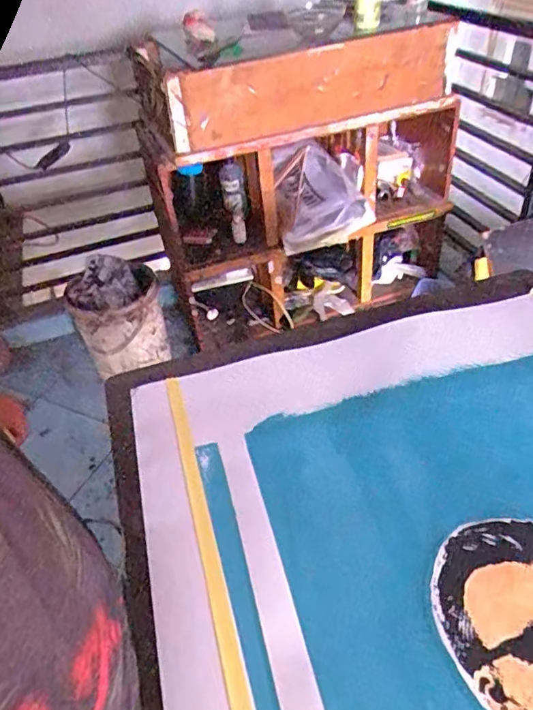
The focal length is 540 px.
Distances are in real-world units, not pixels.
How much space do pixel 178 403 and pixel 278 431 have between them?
0.157m

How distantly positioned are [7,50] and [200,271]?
0.944m

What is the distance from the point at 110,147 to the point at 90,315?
2.161 feet

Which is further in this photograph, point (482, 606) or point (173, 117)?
point (173, 117)

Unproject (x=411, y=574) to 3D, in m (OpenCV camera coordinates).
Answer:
(0.161, 0.244, 0.603)

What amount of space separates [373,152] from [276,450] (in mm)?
1427

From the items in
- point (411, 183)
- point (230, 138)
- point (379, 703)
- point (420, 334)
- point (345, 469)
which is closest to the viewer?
point (379, 703)

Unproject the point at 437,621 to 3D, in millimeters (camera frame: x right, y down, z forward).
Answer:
(177, 275, 559)

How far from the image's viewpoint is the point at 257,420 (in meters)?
0.789

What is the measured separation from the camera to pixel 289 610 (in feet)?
1.902

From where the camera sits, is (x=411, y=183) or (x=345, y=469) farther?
(x=411, y=183)

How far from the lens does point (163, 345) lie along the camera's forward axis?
1.826 meters

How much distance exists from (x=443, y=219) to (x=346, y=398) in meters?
1.438

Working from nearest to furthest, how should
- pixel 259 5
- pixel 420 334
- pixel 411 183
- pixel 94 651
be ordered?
pixel 94 651 < pixel 420 334 < pixel 259 5 < pixel 411 183

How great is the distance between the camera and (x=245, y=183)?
5.698 ft

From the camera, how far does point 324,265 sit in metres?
2.083

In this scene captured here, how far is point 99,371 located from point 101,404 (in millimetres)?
118

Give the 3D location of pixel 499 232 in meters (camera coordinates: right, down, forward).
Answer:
(0.730, -0.383, 1.696)

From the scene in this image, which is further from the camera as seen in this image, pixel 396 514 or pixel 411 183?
pixel 411 183

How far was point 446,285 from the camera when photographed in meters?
1.992

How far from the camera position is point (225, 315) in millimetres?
2055

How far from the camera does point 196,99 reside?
1.388 metres

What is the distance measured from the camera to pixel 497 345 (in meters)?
0.816
